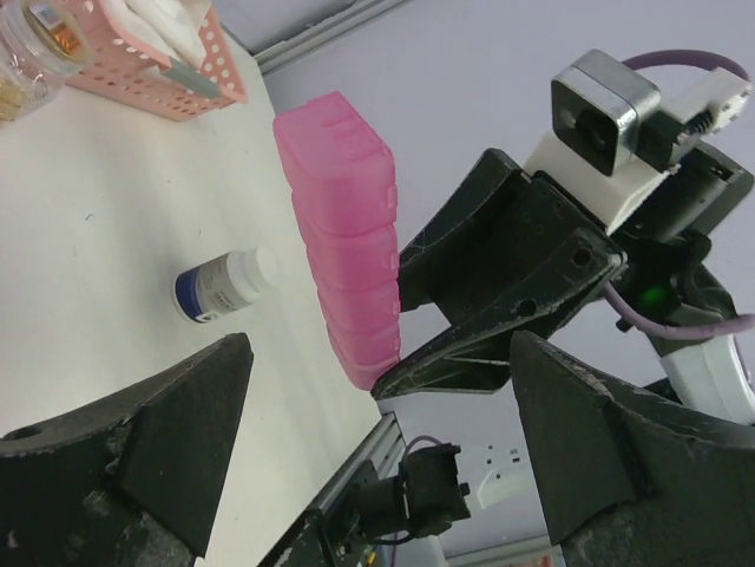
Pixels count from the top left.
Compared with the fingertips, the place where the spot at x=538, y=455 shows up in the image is lower.
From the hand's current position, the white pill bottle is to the left.
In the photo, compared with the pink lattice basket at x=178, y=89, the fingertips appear lower.
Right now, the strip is 3.6 centimetres from the gripper tips.
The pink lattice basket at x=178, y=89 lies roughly 40.4 centimetres from the fingertips.
